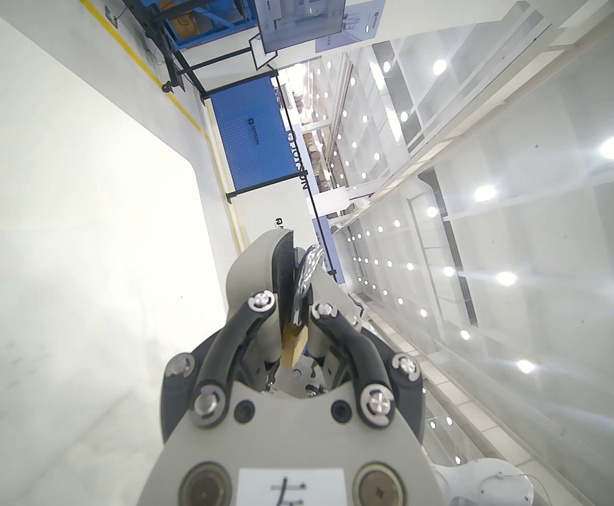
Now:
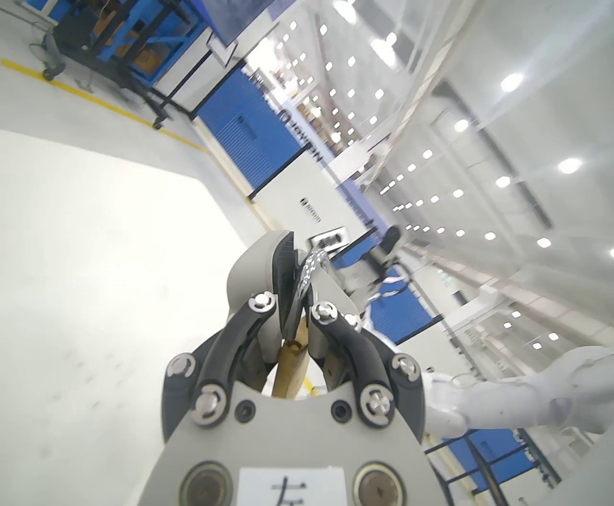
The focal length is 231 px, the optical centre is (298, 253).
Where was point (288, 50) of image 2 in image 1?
[315, 82]
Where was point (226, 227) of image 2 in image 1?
[203, 223]
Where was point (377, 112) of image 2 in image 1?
[369, 170]
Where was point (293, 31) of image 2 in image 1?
[327, 69]
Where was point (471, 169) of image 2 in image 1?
[427, 250]
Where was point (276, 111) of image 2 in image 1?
[285, 128]
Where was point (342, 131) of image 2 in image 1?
[334, 173]
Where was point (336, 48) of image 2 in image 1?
[356, 101]
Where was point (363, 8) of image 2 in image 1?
[390, 80]
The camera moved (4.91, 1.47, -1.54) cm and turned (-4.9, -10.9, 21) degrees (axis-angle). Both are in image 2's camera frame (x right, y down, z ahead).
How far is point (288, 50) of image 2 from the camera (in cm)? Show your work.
In image 1: (315, 82)
Lens distortion: too large to triangulate
Estimated depth: about 540.2 cm
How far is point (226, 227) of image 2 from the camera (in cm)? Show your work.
In image 1: (203, 223)
Lens distortion: small
Without the rotation = (203, 223) rotated by (4.9, 10.9, -21) degrees = (242, 232)
Shift in x = 242 - 226 = 16 px
Pixels from centre = 242 - 298 = -56 px
Depth = (focal length * move right - pixels from centre * move ahead) / shift = (231 * 4.91 - (-56) * (-1.54)) / 16 = (1134.21 - 86.24) / 16 = 1047.97 / 16 = 65.5 cm
